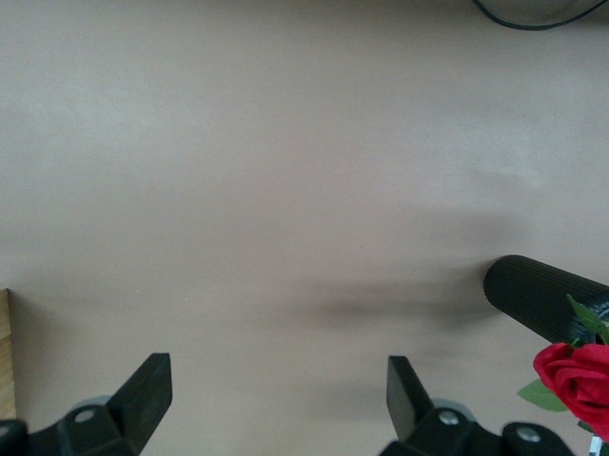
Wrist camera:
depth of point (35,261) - 0.561 meters
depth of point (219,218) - 0.569 meters
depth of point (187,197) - 0.561 meters
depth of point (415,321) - 0.616 meters
